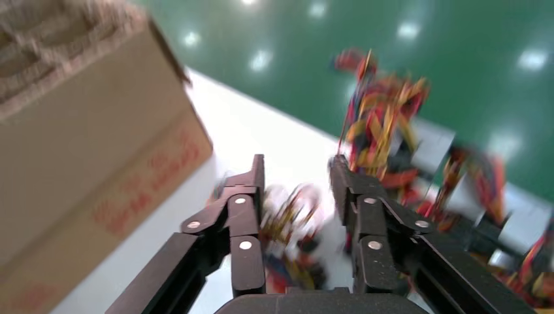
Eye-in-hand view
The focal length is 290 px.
**Question:** Any idea how far the spot at (152,93) is from the spot at (27,118)?
[A] 3.2 centimetres [B] 14.1 centimetres [C] 6.8 centimetres
**Answer:** [B] 14.1 centimetres

**Question:** In three-dimensional space, how far apart are the spot at (27,141) and the spot at (110,57)?
[A] 5.7 centimetres [B] 12.6 centimetres [C] 18.8 centimetres [D] 8.5 centimetres
**Answer:** [B] 12.6 centimetres

**Question:** depth from camera for the spot at (179,122)
[A] 45.7 centimetres [B] 101.0 centimetres [C] 150.2 centimetres [D] 67.9 centimetres
**Answer:** [A] 45.7 centimetres

**Question:** How far back from the lens is the spot at (152,93)?
[A] 13.4 centimetres [B] 67.6 centimetres [C] 23.0 centimetres [D] 39.4 centimetres
**Answer:** [D] 39.4 centimetres

**Question:** Work out how much farther the spot at (103,165) lies from the camera than the spot at (27,118) does.
[A] 9.1 centimetres [B] 5.3 centimetres [C] 15.5 centimetres
**Answer:** [A] 9.1 centimetres

**Question:** Estimate the distance between the camera and the spot at (110,57).
[A] 33.0 centimetres [B] 58.3 centimetres
**Answer:** [A] 33.0 centimetres

**Question:** Camera distance of the spot at (27,141)?
[A] 30.3 centimetres [B] 16.8 centimetres
**Answer:** [A] 30.3 centimetres

**Question:** The spot at (186,118) — depth?
[A] 46.4 centimetres [B] 31.4 centimetres
**Answer:** [A] 46.4 centimetres

